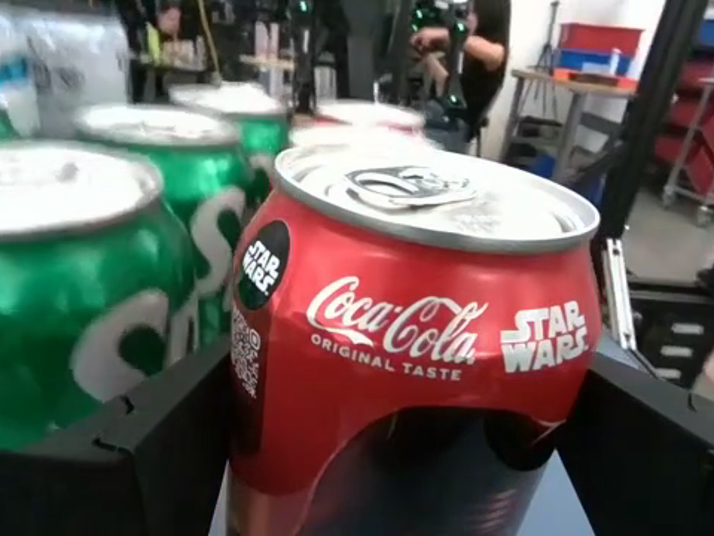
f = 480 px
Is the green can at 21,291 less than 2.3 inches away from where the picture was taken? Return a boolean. False
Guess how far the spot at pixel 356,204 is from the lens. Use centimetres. 7.0
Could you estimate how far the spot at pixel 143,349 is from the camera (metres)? 0.100
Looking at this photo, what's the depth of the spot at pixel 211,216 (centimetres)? 15.2
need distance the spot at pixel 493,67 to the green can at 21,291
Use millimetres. 2799
